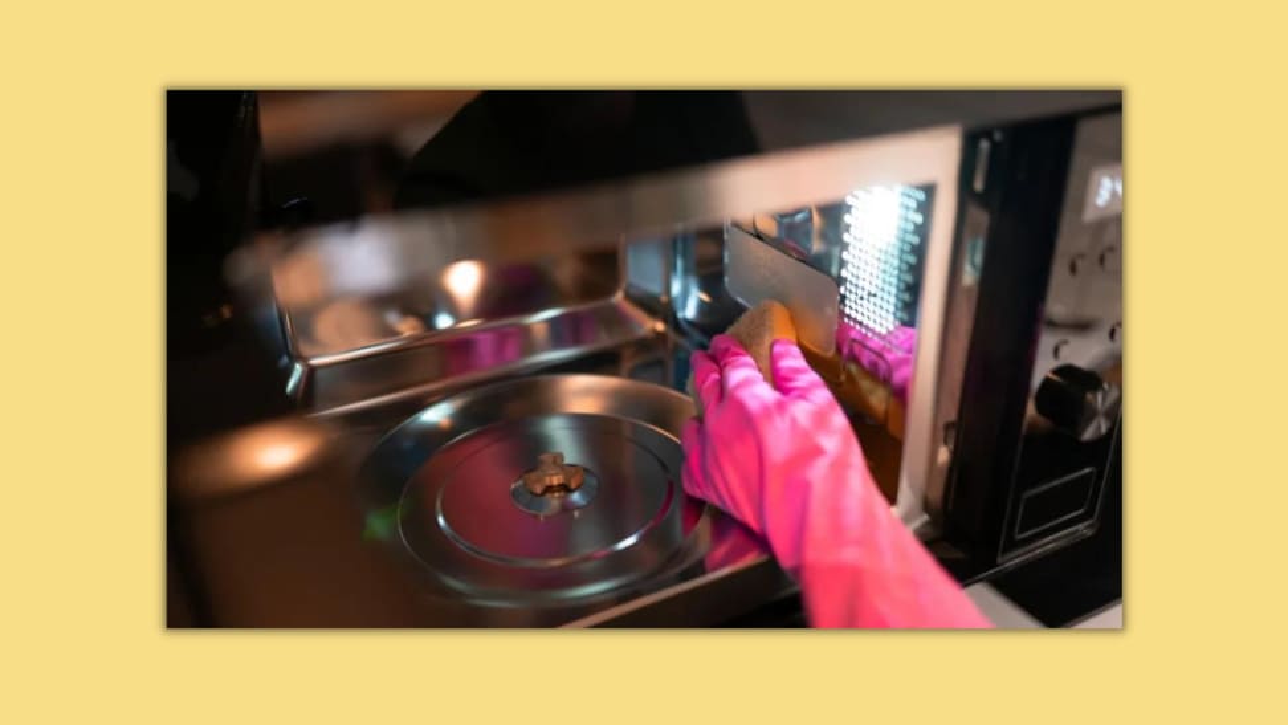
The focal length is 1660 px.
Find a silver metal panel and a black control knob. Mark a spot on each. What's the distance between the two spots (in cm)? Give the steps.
Silver metal panel: at (783, 286), depth ≈ 106.2 cm
Black control knob: at (1077, 402), depth ≈ 90.2 cm
Difference in the image plane ≈ 16.2 cm
Depth difference = 106.2 − 90.2 = 16.0 cm
Distance = √(difference in the image plane² + depth difference²) = √(16.2² + 16.0²) = 22.8 cm
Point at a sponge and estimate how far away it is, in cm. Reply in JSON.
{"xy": [757, 337], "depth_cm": 103.9}
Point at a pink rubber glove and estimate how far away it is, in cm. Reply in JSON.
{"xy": [810, 495], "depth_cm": 88.6}
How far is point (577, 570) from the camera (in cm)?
95.0
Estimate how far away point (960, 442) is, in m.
0.95
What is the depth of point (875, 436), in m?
1.00
